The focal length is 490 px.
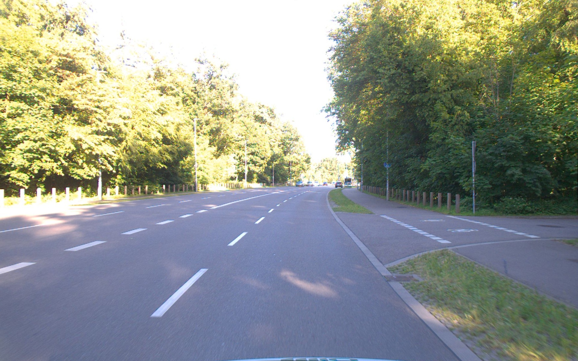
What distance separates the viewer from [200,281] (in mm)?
7502

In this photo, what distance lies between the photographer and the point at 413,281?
7559mm

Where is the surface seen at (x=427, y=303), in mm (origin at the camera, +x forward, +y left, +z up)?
(6318, -1736, -1559)

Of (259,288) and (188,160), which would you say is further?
(188,160)

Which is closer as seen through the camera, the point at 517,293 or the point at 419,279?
the point at 517,293

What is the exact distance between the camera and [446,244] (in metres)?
11.5

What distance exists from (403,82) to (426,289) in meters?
22.4

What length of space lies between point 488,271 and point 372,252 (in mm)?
2845

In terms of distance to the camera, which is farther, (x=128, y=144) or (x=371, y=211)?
(x=128, y=144)

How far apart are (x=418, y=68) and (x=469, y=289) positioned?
21.0 m

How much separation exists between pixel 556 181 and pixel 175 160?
111 feet

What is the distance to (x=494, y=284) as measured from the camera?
7144 millimetres

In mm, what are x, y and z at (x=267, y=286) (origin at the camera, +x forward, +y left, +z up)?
(7137, 386, -1523)

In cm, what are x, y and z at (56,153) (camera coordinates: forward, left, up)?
(2826, 1380, 134)

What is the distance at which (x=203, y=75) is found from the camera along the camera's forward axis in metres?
75.1

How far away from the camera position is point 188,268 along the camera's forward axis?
8293 mm

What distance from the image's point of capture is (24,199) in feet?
92.1

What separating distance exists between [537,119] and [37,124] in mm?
28516

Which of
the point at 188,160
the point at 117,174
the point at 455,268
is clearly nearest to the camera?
the point at 455,268

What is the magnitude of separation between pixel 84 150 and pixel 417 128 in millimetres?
22215

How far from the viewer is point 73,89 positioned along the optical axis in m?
29.8

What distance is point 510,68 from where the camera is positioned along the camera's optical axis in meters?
24.2

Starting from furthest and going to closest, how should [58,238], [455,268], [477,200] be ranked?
[477,200] > [58,238] > [455,268]
